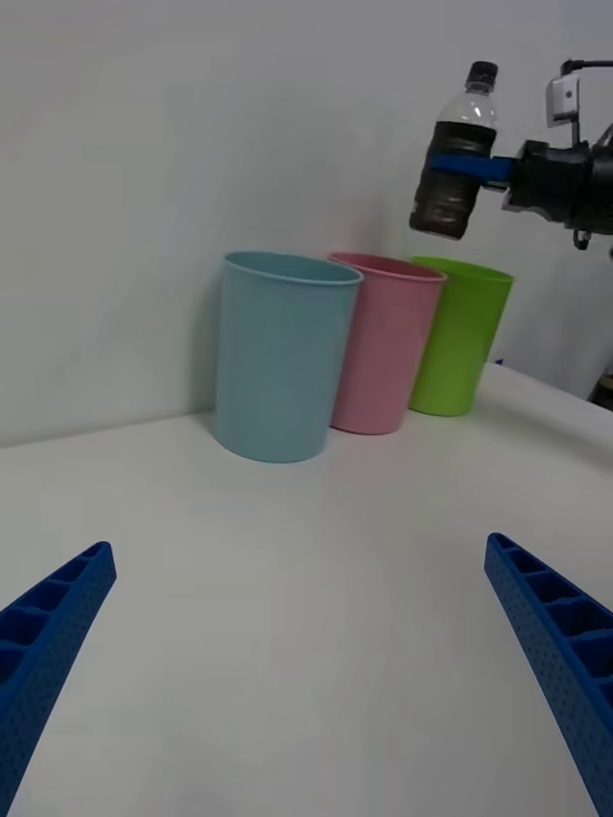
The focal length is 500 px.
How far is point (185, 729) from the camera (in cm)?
29.3
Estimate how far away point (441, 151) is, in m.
0.489
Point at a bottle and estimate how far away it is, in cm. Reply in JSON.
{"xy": [471, 120], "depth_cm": 47.6}
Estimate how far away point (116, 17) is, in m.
0.422
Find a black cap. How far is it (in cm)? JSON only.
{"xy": [488, 74], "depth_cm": 47.3}
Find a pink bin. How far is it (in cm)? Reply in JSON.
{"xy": [392, 315], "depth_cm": 57.5}
